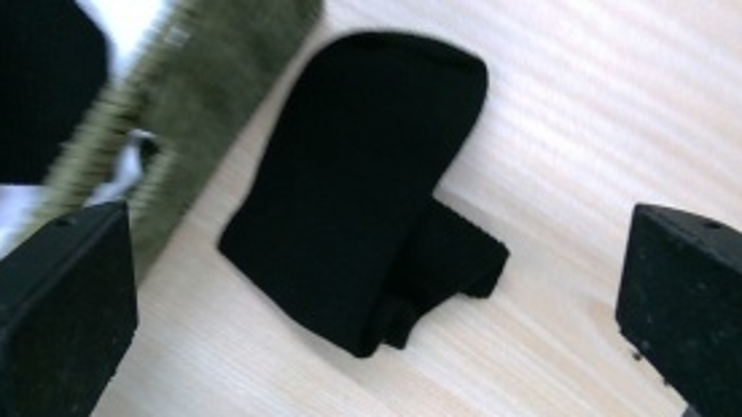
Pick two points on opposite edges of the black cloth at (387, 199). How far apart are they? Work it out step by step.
Physical size ≈ 13.4 cm
Opposite edges: (322, 336), (459, 49)
Size in the image = √((459 − 322)² + (336 − 49)²) = 318 px
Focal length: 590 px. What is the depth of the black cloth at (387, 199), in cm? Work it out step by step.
Distance from the camera = focal length × physical size ÷ size in the image = 590 × 13.4 ÷ 318 = 24.9 cm
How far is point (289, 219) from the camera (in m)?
0.253
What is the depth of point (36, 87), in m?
0.217
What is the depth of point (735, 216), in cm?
25.2
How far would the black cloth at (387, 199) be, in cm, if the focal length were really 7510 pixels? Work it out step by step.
Distance from the camera = focal length × physical size ÷ size in the image = 7510 × 13.4 ÷ 318 = 316.5 cm
